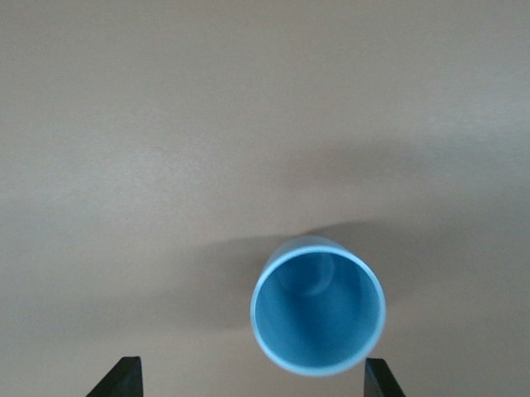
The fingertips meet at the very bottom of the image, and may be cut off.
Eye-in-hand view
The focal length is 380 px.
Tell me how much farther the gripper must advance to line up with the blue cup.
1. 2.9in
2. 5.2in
2

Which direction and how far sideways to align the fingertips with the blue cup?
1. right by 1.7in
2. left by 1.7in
1

